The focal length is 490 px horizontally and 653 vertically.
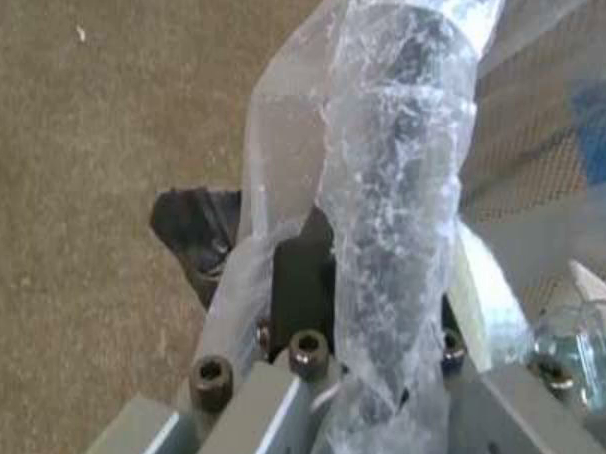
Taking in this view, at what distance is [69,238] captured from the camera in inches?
17.47

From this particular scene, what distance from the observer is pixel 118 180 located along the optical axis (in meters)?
0.49

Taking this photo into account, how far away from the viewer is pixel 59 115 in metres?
0.50

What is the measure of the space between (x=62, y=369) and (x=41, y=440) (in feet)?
0.14

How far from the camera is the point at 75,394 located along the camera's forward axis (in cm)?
38.4

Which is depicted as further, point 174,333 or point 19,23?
point 19,23

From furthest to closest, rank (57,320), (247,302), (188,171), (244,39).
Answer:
(244,39) → (188,171) → (57,320) → (247,302)

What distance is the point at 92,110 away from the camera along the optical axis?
0.52 meters

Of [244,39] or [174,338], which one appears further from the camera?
[244,39]

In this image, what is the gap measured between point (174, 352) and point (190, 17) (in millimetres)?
356

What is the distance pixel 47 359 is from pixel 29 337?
0.070 ft

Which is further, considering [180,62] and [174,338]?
[180,62]

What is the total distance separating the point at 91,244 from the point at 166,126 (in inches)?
5.49

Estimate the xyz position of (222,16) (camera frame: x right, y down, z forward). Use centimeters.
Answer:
(-10.8, -21.1, 65.5)

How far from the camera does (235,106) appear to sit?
1.913 feet

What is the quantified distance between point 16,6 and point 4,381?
1.125 ft

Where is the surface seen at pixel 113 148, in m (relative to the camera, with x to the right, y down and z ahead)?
(-0.196, -0.061, 0.504)

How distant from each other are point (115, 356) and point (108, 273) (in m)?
0.06

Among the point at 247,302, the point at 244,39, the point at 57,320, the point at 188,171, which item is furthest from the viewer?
the point at 244,39

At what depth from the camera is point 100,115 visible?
51.8 cm

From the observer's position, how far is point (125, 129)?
520mm

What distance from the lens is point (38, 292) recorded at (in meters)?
0.41

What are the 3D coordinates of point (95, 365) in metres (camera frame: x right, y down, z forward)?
(-0.171, 0.086, 0.399)
